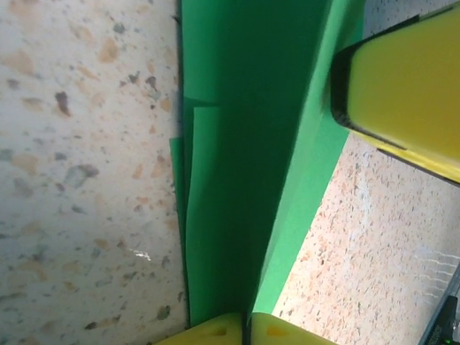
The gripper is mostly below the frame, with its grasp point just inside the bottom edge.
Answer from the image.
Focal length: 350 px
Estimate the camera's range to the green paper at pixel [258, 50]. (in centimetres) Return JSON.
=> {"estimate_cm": 7.1}
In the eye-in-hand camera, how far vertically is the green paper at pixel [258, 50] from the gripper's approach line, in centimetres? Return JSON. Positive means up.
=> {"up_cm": 6.9}
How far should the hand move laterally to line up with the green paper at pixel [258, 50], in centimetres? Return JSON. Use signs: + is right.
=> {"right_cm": 0.2}
